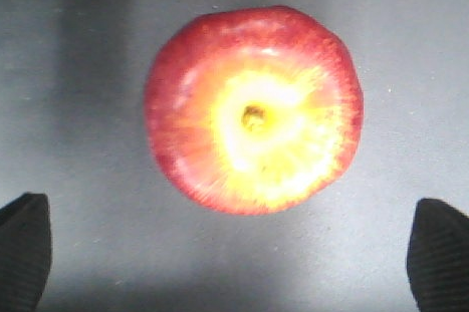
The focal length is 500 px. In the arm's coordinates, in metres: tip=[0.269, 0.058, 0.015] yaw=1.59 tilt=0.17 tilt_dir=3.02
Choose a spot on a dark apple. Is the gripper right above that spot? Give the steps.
Dark apple: at (254, 98)
Going straight down, the gripper lands at: (233, 177)
Offset right in the picture ≈ 0.006 m
Offset up in the picture ≈ 0.026 m
Picture right, in the arm's axes = (cos(yaw), sin(yaw)) = (cos(1.59), sin(1.59)) = (-0.019, 1.000)
Picture up, in the arm's axes = (-sin(yaw), cos(yaw)) = (-1.000, -0.019)
Move = offset right × picture right + offset up × picture up = 0.006 × (-0.019, 1.000) + 0.026 × (-1.000, -0.019) = (-0.026, 0.006) m
Goal = tip + move = (0.269, 0.058) + (-0.026, 0.006) = (0.243, 0.064) m
Distance to move = √((-0.026)² + 0.006²) = 0.027 m
Lined up (within 0.02 m)? 0.027 ≥ 0.02, so no
